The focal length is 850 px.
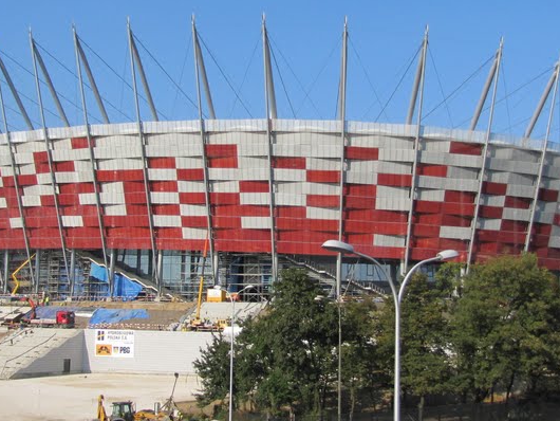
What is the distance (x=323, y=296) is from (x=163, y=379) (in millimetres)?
29089

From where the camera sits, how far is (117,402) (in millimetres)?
54827

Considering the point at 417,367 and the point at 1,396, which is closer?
the point at 417,367

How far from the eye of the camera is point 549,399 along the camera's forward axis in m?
66.1

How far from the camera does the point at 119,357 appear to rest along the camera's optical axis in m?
78.7

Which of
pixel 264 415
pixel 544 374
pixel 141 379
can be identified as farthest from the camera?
pixel 141 379

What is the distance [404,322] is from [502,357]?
644 centimetres

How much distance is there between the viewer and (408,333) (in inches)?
2095

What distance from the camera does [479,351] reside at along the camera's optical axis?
5405 cm

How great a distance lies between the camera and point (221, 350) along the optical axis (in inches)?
1947

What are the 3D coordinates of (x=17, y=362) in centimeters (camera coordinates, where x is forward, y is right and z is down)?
(7534, -2361, 1365)

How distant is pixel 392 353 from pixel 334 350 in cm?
483

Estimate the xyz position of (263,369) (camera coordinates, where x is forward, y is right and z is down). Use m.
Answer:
(47.84, -0.94, 9.03)

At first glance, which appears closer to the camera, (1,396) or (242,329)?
(242,329)

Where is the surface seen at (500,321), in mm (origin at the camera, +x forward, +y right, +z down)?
(54105, 13995, 7048)

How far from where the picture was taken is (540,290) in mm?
55730

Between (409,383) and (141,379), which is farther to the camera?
(141,379)

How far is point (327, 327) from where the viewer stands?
4753 centimetres

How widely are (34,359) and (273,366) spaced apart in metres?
36.1

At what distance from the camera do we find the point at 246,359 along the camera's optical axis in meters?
47.2

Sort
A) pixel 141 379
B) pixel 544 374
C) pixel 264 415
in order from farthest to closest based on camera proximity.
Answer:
pixel 141 379 > pixel 544 374 > pixel 264 415

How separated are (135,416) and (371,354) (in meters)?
14.8

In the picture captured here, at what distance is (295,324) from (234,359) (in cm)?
452
